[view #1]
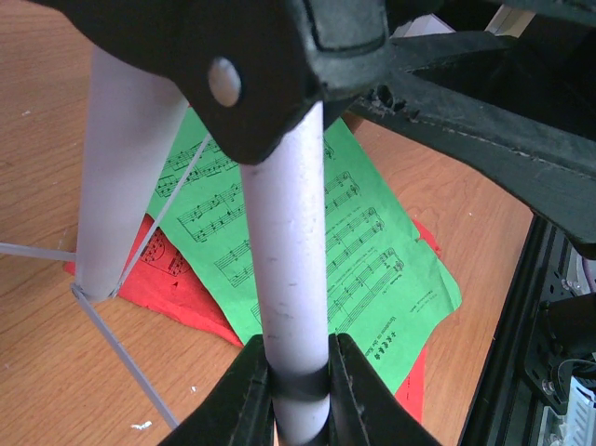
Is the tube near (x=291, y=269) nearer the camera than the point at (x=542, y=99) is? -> Yes
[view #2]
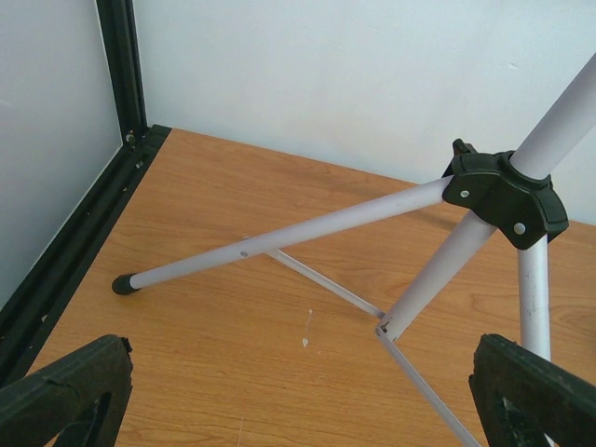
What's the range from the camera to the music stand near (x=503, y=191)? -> Maybe 182 millimetres.
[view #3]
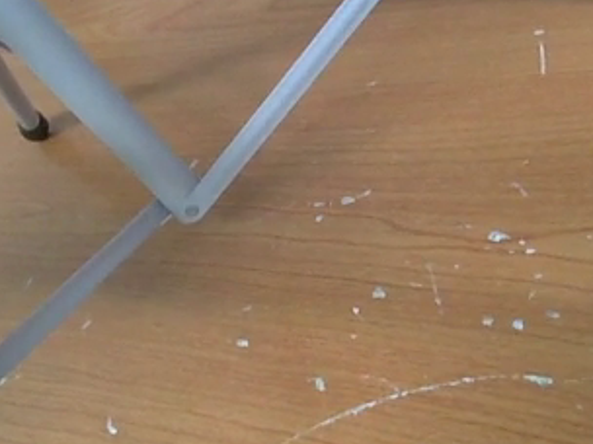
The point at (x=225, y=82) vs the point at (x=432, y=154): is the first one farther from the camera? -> Yes
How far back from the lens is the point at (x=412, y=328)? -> 313 millimetres or so.
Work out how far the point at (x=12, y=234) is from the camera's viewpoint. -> About 492 millimetres.
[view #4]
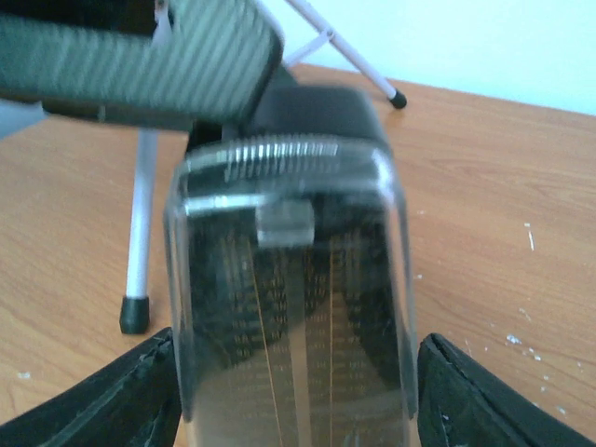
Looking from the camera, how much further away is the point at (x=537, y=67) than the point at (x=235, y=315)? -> I'd say 404 millimetres.
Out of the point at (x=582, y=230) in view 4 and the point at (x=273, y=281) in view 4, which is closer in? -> The point at (x=273, y=281) in view 4 is the nearer one.
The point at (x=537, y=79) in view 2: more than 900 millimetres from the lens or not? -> No
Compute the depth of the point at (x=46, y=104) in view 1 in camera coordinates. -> Maybe 258 millimetres.
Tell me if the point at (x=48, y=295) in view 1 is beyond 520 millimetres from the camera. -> No
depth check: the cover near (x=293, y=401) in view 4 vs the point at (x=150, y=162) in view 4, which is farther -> The point at (x=150, y=162) in view 4 is further.
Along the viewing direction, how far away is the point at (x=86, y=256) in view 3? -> I'd estimate 445 millimetres.
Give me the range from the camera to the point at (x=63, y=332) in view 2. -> I'd estimate 314 millimetres.
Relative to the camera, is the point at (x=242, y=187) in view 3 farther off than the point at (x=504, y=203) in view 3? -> Yes
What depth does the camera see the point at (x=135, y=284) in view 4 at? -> It's 251 millimetres away.
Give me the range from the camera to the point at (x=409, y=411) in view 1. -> The depth is 298 millimetres.
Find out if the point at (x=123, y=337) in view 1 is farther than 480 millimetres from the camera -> No
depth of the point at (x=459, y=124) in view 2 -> It's about 493 millimetres away.
